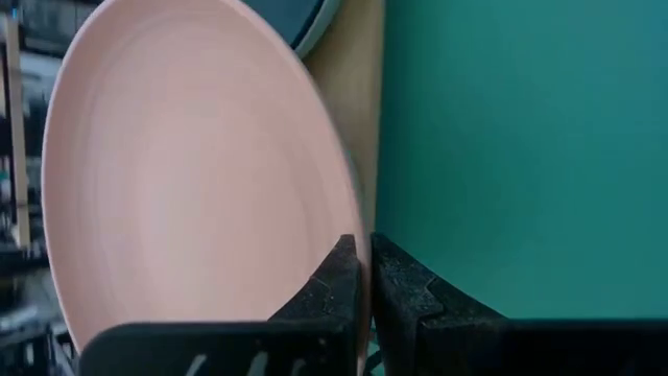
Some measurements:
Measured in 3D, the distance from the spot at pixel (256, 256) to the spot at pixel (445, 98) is 0.17 metres.
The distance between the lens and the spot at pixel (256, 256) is 0.15 metres.
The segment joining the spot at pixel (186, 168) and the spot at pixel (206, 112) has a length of 0.03 metres.
